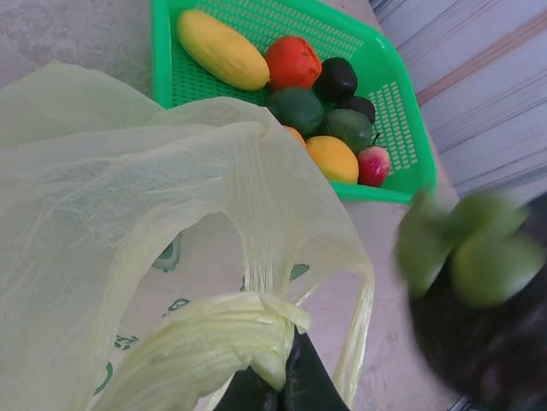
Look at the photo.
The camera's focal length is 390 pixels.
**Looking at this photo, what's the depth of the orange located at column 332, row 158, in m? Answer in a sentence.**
The orange located at column 332, row 158 appears at a camera distance of 0.466m.

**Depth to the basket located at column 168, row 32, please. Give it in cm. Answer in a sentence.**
Measured from the camera, the basket located at column 168, row 32 is 34.2cm away.

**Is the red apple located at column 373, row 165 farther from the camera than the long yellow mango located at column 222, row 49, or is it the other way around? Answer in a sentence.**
When the red apple located at column 373, row 165 and the long yellow mango located at column 222, row 49 are compared by camera distance, the farther is the red apple.

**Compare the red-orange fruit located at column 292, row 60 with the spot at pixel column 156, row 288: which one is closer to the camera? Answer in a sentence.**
Checking the red-orange fruit located at column 292, row 60 against the spot at pixel column 156, row 288, the one with less depth is the spot at pixel column 156, row 288.

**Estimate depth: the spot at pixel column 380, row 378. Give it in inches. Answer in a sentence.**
In this image, the depth of the spot at pixel column 380, row 378 is roughly 18.7in.

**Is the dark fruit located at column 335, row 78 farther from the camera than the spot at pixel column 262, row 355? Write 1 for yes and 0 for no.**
1

